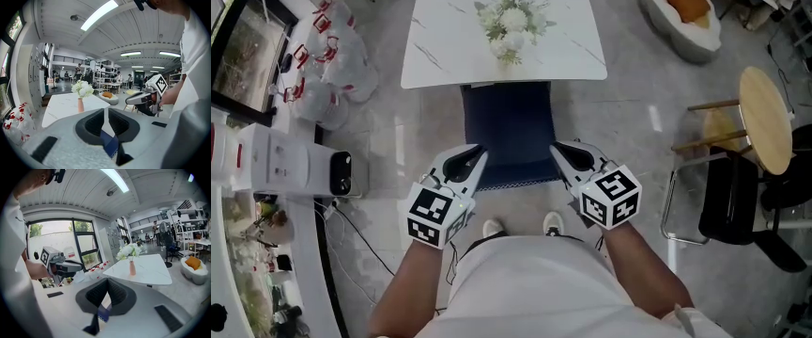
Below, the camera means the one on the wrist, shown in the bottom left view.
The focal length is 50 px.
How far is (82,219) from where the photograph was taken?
183.8 cm

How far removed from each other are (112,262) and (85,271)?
114.0 cm

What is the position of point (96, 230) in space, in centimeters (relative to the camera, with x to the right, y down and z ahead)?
(-52.7, -105.7, 216.7)

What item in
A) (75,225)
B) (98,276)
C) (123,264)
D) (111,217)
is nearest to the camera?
(123,264)

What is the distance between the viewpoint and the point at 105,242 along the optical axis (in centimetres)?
194.6

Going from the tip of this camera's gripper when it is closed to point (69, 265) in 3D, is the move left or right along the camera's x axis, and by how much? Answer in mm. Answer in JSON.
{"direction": "left", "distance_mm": 131}

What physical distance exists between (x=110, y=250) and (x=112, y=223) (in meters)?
2.331

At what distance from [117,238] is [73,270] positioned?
2.386 m

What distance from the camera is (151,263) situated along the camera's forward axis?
48.8 centimetres

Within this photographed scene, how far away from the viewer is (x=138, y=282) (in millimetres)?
315

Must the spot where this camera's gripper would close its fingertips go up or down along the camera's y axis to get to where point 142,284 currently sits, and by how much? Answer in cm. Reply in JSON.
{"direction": "down", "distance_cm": 18.1}

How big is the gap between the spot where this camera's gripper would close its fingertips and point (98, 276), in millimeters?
1567

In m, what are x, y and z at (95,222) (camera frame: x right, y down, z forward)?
(-0.575, -1.433, 2.076)

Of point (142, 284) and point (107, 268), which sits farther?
point (107, 268)

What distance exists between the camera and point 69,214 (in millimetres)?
1246

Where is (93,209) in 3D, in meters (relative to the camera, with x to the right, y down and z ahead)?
(-0.643, -1.973, 1.762)

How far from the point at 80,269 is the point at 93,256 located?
2.139 meters

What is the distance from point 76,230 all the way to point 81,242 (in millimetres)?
568

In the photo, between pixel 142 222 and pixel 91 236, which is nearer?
pixel 91 236

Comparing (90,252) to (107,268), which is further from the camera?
(90,252)

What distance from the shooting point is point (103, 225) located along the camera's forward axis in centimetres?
239.2

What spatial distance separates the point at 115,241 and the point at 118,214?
70.17 inches

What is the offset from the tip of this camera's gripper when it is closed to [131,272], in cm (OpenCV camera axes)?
(23.4, 12.7, 31.3)

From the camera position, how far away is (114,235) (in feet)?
7.240

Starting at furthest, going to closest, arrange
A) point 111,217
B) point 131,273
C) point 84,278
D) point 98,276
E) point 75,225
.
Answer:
1. point 111,217
2. point 75,225
3. point 98,276
4. point 84,278
5. point 131,273

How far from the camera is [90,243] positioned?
2174 millimetres

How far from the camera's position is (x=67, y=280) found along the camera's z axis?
102.0 cm
